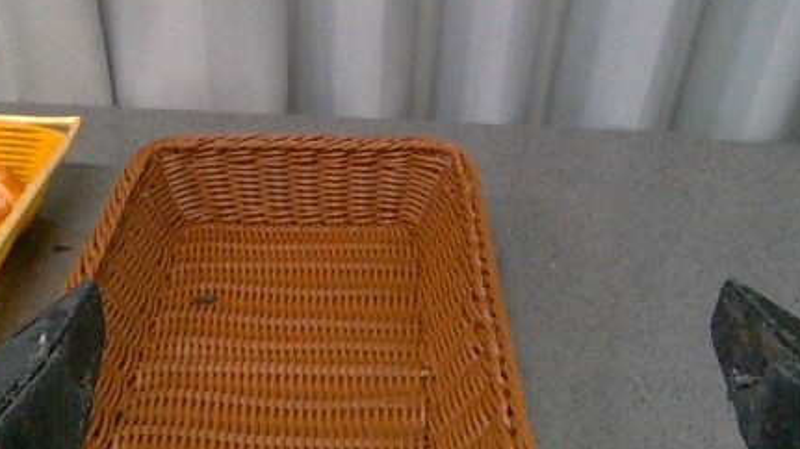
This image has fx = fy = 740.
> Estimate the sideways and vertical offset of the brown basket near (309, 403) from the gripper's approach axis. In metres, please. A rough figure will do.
0.02 meters to the left and 0.26 meters down
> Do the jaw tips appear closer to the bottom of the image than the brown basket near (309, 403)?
no
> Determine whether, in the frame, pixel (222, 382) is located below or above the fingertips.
below
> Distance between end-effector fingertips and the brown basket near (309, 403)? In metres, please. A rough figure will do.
0.33 meters
